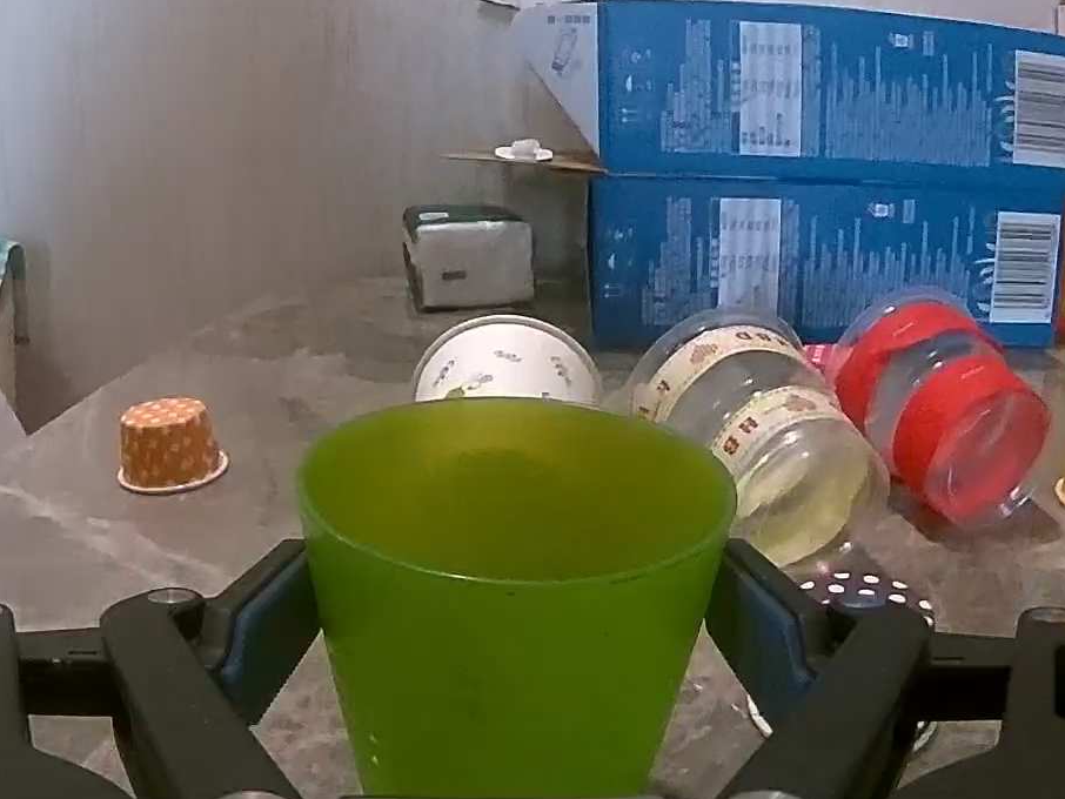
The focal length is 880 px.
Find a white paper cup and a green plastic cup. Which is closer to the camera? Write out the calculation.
White paper cup: pixel (501, 353), depth ≈ 28.4 cm
Green plastic cup: pixel (547, 660), depth ≈ 10.5 cm
Compare the depths: 10.5 < 28.4
Answer: green plastic cup
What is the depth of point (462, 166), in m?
0.736
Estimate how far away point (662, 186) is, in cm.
48.6
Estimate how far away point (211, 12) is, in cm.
71.1
